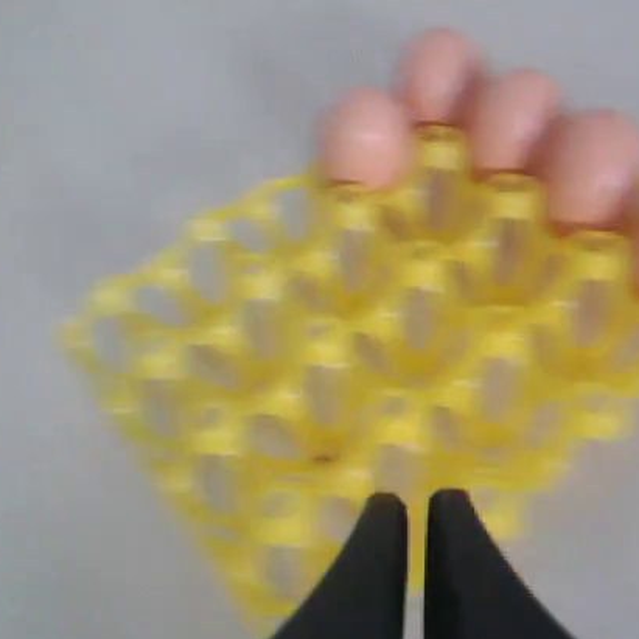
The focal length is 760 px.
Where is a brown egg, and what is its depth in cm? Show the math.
Location: (364, 139)
Edges: (365, 87), (365, 185)
Size in pixels = 185 - 87 = 98 px
Actual size ≈ 4.3 cm
Distance from the camera = focal length × actual size / size in pixels = 760 × 4.3 / 98 = 33.3 cm
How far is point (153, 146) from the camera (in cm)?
45.1
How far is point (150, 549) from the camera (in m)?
0.30
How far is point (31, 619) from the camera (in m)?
0.30
